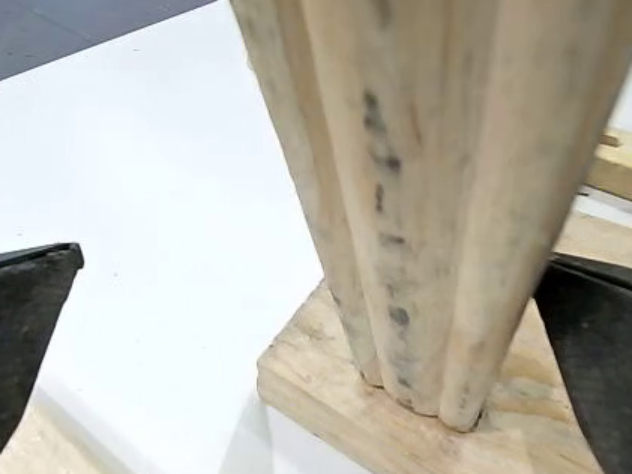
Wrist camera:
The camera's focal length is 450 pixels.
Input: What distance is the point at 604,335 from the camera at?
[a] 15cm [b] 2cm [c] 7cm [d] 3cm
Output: c
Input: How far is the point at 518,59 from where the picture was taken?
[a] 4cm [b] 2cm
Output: a
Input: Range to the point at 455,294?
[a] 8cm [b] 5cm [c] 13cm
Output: a
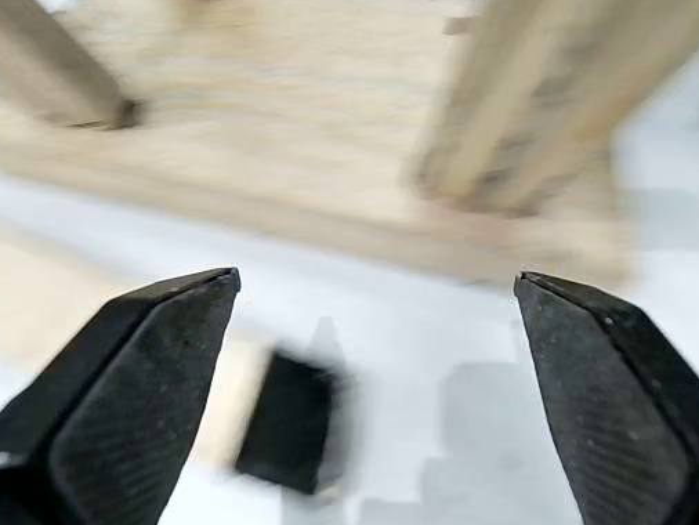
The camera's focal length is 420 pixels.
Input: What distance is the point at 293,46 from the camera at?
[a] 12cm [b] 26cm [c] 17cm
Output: c
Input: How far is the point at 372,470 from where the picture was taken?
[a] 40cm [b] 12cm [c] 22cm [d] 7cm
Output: b
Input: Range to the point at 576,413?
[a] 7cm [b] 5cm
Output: a
